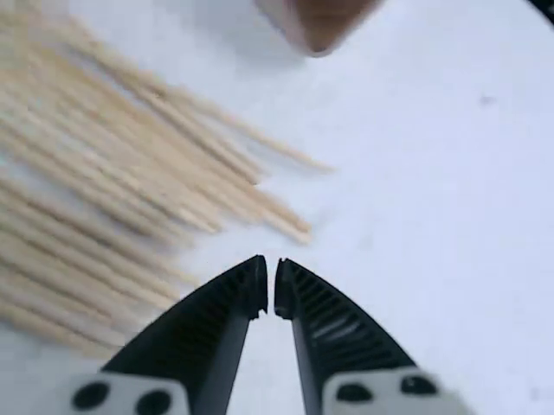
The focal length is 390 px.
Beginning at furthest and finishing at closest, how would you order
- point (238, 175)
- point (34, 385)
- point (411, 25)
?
point (411, 25)
point (238, 175)
point (34, 385)

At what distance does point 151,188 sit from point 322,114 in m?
0.111

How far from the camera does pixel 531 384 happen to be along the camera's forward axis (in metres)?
0.269

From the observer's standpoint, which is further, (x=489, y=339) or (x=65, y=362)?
(x=489, y=339)

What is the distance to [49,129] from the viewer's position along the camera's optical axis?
0.166m

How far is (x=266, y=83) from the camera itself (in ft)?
0.729

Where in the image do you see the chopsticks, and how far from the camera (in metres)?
(131, 146), 0.181 metres

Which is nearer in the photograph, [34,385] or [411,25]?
[34,385]

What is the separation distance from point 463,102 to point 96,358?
0.294 metres

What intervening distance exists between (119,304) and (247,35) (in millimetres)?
159

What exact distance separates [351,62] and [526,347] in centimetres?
23.3

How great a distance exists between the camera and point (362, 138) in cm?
24.6

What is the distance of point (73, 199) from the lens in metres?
0.165

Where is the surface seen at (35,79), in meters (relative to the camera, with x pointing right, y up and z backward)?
(-0.107, 0.055, -0.168)

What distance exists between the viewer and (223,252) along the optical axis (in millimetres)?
189

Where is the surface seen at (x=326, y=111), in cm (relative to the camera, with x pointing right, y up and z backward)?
(2.5, 5.9, -23.7)

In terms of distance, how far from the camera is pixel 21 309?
148mm

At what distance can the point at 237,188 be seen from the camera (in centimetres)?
20.0
